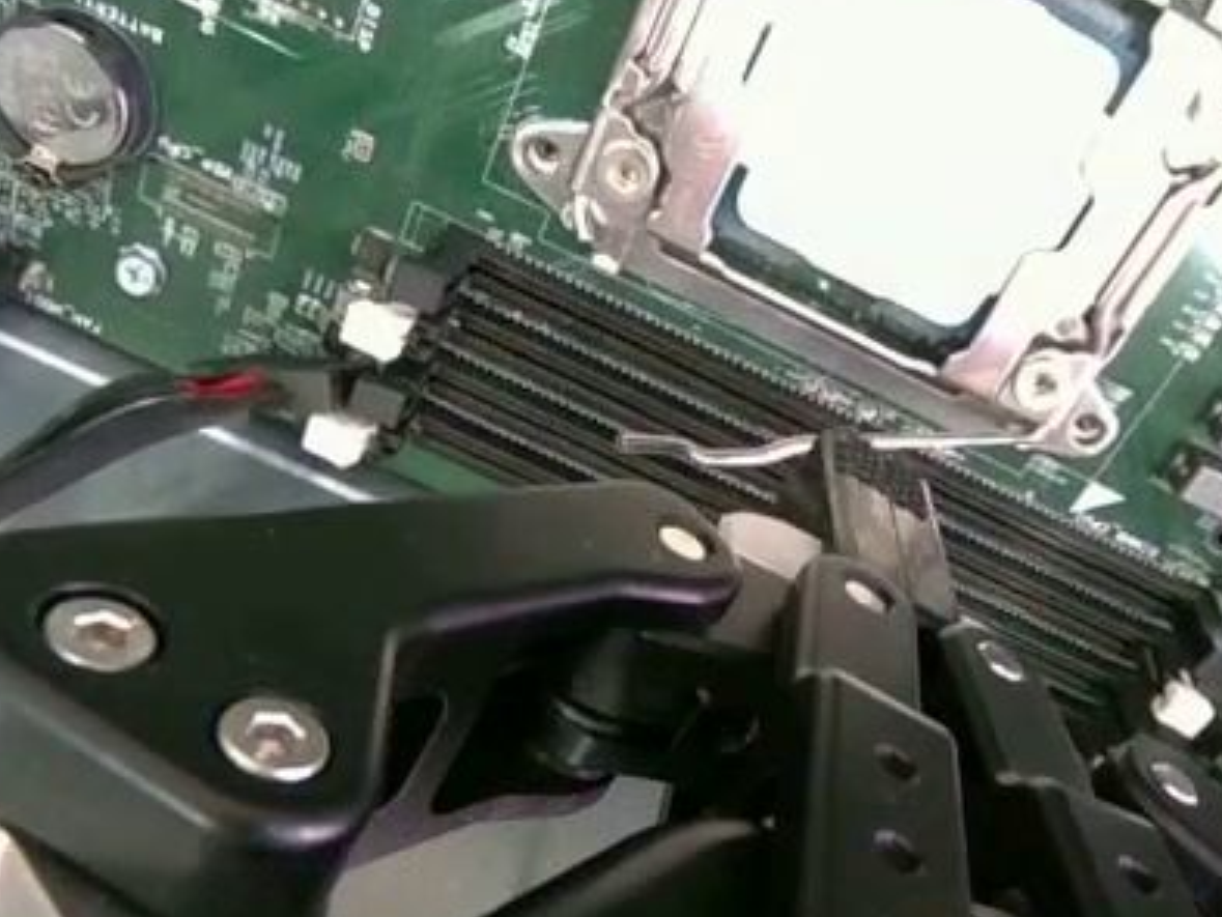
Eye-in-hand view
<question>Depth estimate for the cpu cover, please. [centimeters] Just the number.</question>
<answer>16.9</answer>
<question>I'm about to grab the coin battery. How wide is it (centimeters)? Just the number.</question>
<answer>2.3</answer>
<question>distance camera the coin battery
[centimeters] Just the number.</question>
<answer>17.6</answer>
